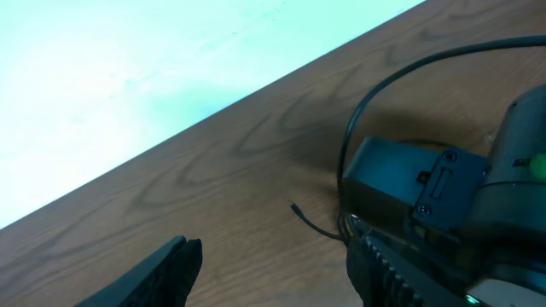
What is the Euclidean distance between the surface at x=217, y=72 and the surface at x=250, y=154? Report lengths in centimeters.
~15.4 centimeters.
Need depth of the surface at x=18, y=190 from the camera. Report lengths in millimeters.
~481 millimeters.
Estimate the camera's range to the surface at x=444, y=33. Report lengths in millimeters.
~530 millimeters.
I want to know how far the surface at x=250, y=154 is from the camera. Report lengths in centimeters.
~49.2 centimeters.
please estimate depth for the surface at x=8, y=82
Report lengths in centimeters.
~34.9 centimeters.
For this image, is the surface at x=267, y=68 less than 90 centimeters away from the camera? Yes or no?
Yes.
